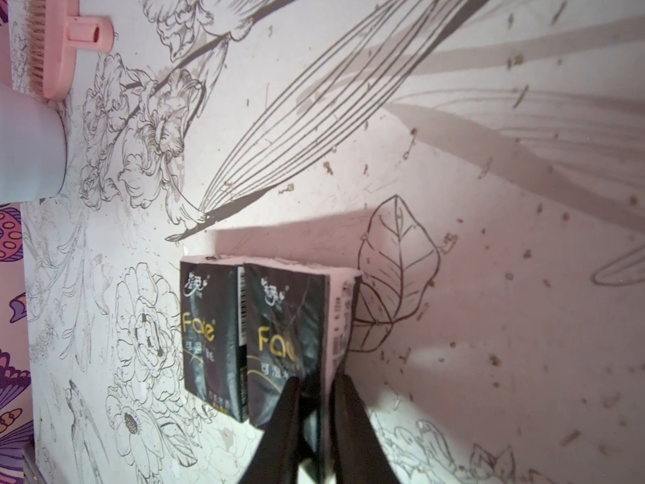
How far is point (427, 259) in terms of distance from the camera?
0.092 m

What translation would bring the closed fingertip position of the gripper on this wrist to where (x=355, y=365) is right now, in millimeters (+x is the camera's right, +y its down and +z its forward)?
(14, -4, 13)

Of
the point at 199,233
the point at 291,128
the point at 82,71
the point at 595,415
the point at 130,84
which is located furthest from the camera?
the point at 82,71

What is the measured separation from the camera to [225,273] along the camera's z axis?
0.366 ft

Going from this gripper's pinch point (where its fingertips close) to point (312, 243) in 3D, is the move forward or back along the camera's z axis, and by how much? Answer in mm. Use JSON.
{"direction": "forward", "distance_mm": 21}

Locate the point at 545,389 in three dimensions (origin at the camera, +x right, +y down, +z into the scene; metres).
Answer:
(0.063, 0.039, 0.078)

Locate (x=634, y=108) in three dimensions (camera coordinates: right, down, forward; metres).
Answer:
(0.075, -0.030, 0.066)

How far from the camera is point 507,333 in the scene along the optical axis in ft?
0.268

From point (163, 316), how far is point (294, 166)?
14.4 centimetres

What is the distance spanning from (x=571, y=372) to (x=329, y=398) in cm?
6.8

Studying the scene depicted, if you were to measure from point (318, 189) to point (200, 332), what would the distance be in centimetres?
8.0

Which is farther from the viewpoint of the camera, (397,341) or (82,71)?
(82,71)

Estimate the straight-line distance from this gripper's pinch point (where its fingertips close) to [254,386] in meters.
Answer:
0.028

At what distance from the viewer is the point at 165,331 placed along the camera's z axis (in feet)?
0.617

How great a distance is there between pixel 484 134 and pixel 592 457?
87 mm

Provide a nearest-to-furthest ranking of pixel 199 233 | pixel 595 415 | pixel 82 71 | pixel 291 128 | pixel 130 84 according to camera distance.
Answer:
pixel 595 415, pixel 291 128, pixel 199 233, pixel 130 84, pixel 82 71

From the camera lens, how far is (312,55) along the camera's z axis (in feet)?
0.370

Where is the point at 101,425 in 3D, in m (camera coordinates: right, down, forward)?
(-0.212, 0.165, 0.259)

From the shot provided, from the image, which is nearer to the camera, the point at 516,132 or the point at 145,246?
the point at 516,132

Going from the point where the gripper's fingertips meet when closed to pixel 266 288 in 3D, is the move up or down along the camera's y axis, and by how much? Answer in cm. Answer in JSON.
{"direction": "up", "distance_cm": 3.3}

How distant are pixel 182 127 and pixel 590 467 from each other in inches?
8.61

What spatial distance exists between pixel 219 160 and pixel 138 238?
0.105 m

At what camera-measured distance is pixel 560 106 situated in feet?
0.240

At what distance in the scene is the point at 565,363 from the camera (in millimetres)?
75

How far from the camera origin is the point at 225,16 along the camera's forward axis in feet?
0.456

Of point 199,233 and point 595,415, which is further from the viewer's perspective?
point 199,233

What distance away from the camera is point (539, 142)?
7.6 centimetres
